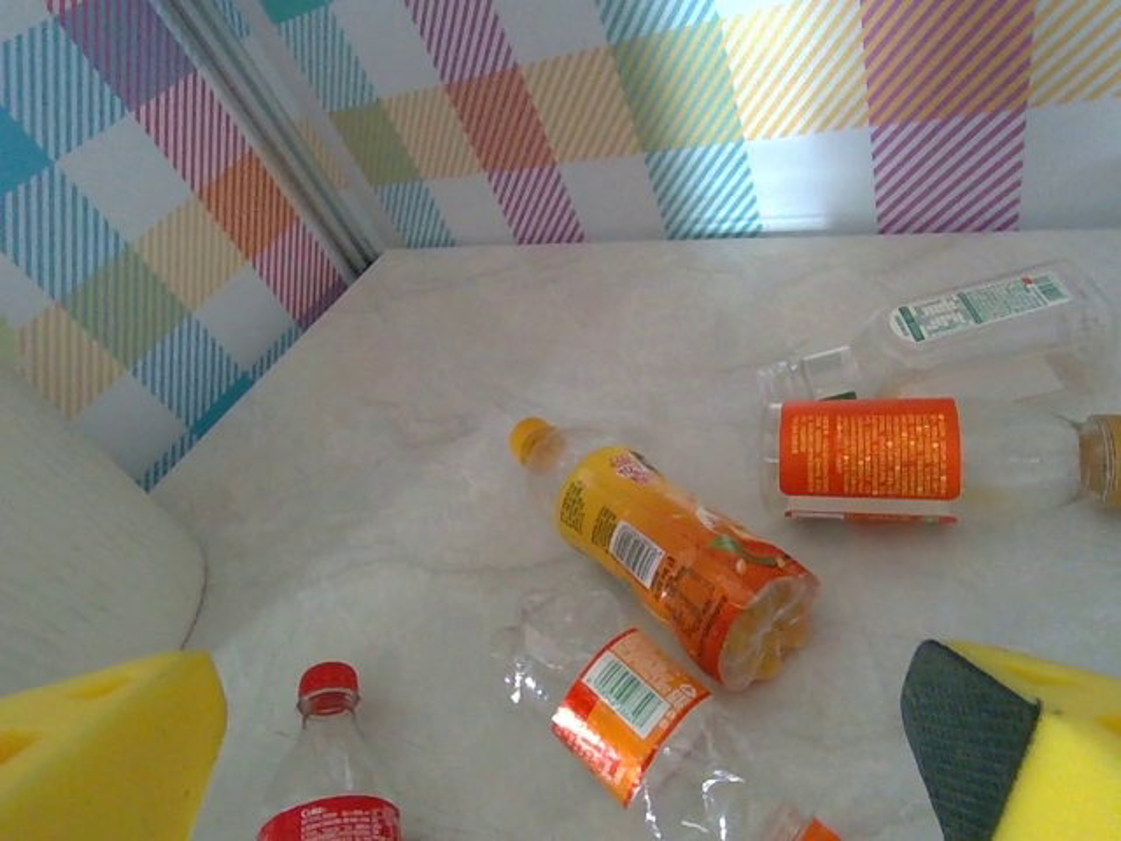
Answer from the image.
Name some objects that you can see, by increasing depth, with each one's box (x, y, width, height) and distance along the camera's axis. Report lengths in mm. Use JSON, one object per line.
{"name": "clear plastic bottle", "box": [494, 589, 345, 252], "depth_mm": 256}
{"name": "bottle with orange label", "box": [510, 419, 308, 271], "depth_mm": 277}
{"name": "bottle with orange label", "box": [760, 398, 361, 124], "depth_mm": 299}
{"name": "clear plastic bottle", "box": [257, 662, 144, 179], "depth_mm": 320}
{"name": "clear plastic bottle", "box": [758, 261, 358, 142], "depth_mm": 324}
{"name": "white cylindrical container", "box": [0, 359, 205, 337], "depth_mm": 424}

